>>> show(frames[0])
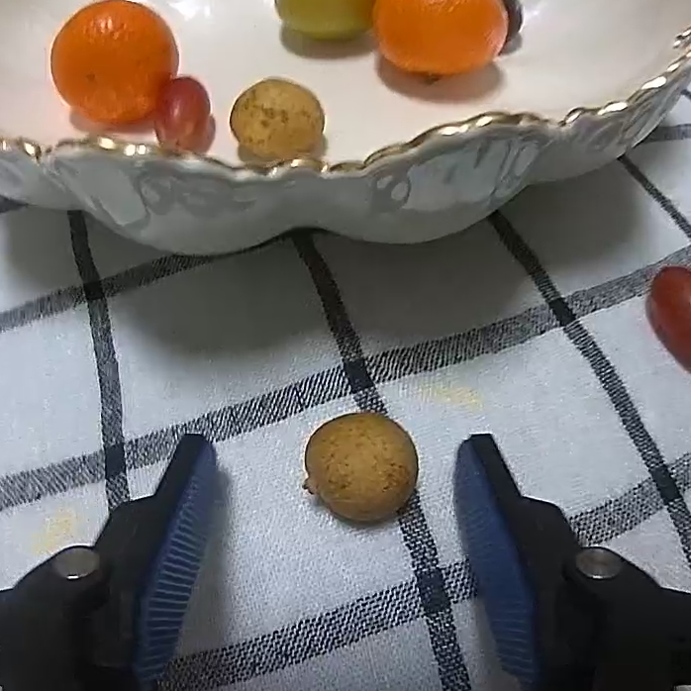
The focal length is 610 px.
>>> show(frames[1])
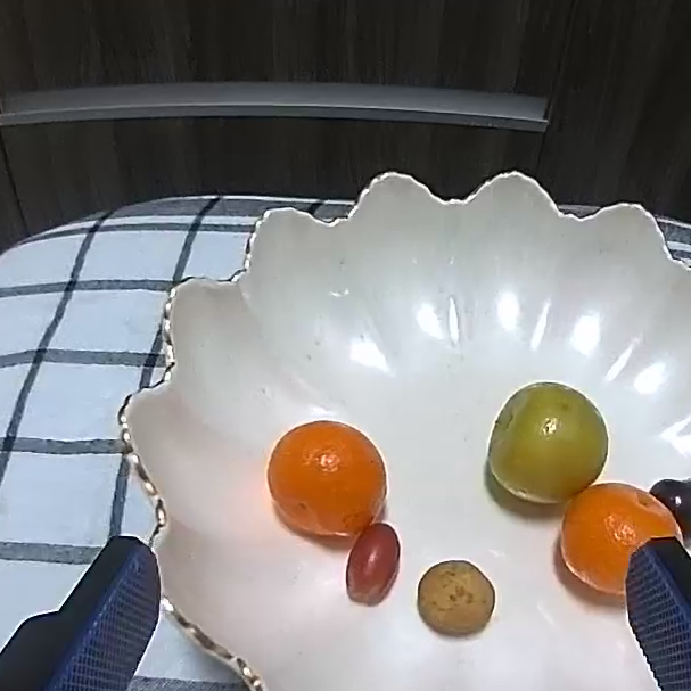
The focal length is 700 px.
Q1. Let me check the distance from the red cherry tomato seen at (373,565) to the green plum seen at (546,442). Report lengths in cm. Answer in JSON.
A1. {"answer_cm": 7.8}

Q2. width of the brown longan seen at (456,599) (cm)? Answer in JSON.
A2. {"answer_cm": 2.8}

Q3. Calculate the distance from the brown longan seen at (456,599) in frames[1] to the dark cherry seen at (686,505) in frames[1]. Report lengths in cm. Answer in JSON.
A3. {"answer_cm": 10.4}

